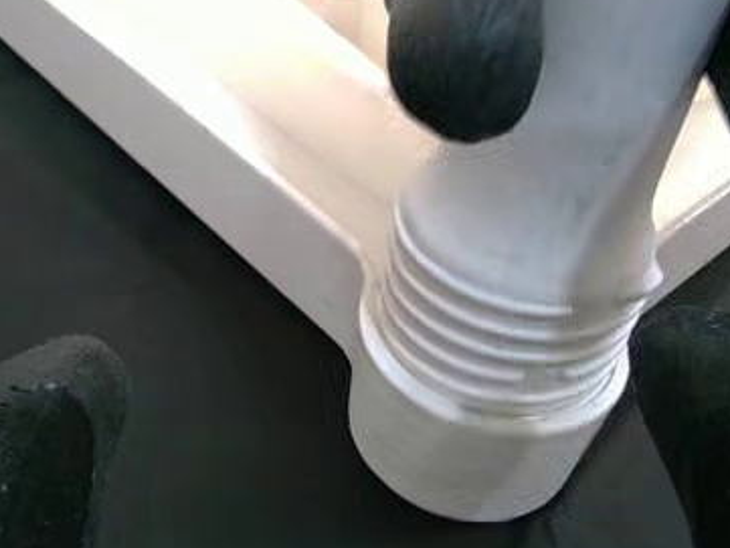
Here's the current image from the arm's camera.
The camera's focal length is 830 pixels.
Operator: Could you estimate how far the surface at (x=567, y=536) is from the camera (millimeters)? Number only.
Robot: 195
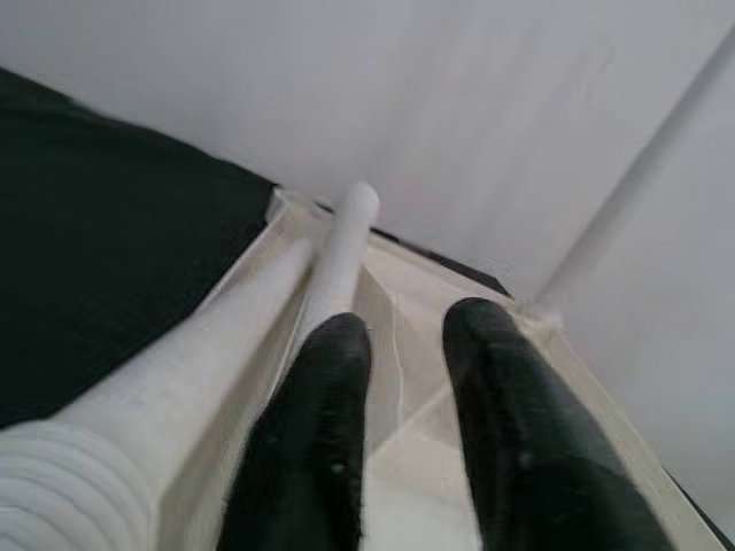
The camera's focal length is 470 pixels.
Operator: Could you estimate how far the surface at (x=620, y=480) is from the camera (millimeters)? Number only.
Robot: 61
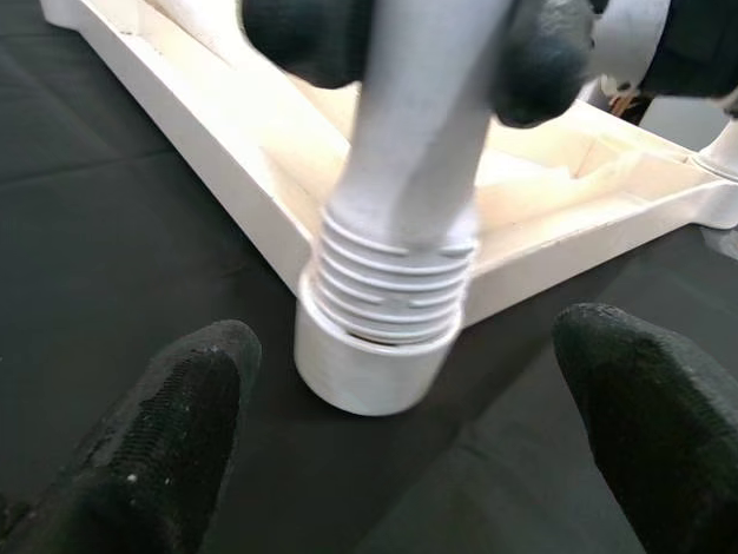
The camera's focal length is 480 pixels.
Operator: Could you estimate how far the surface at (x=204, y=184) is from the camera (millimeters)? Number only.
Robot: 281
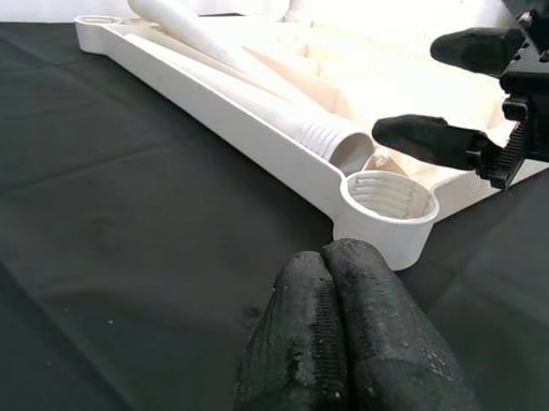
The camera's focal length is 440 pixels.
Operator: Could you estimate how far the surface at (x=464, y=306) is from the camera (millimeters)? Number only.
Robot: 242
